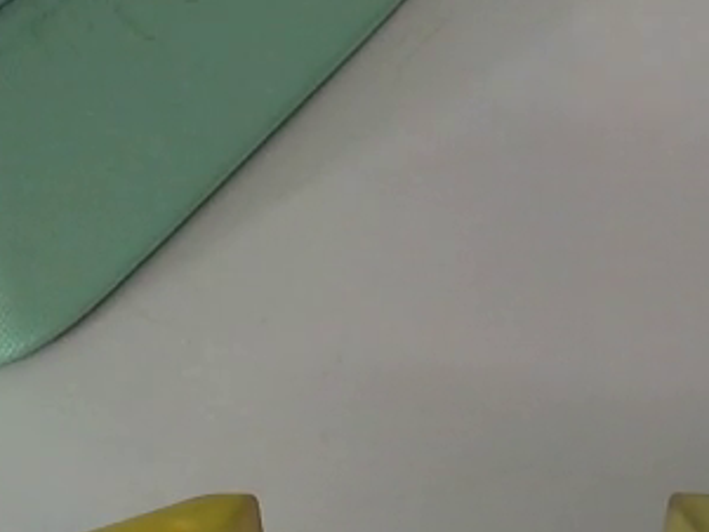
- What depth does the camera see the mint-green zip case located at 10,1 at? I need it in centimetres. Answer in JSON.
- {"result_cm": 18.5}
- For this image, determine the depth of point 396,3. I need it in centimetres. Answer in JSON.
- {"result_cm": 28.7}
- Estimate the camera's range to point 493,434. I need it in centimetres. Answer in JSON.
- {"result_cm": 19.1}
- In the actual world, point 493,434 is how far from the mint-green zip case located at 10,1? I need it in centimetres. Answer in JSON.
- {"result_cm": 12.9}
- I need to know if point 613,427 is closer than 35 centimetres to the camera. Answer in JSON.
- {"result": true}
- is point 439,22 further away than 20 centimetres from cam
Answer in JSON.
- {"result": true}
